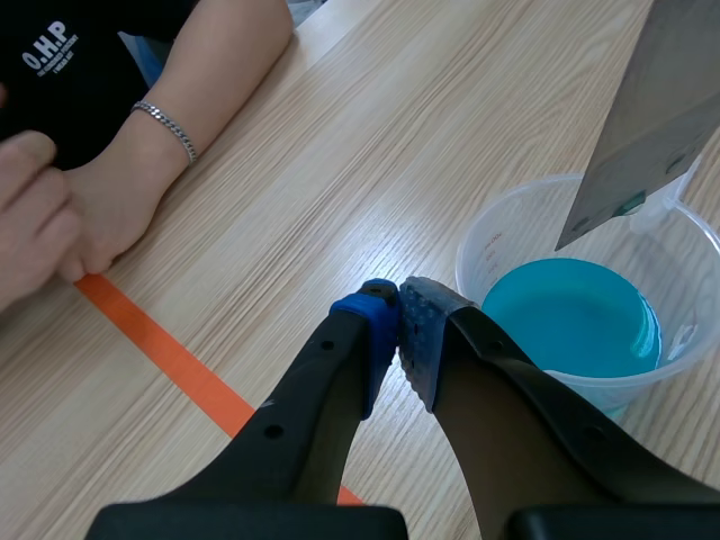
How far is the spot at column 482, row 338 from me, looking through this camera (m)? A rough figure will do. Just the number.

0.09

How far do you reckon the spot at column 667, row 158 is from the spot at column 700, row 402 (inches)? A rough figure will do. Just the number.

6

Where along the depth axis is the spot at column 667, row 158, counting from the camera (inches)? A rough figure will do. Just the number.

4

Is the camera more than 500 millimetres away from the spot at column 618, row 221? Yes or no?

no

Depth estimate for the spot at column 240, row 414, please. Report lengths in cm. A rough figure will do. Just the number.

26

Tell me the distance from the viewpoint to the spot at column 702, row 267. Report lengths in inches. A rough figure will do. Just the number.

6

